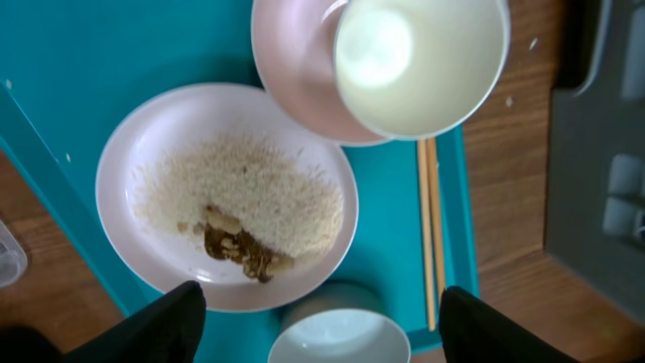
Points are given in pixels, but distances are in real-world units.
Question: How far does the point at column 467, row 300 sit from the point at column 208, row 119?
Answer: 19.5 centimetres

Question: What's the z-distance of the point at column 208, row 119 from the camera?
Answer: 22.2 centimetres

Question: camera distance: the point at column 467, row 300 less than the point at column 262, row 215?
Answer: yes

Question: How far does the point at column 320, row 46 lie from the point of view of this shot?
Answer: 21.0 centimetres

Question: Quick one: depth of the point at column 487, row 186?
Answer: 27.2 centimetres

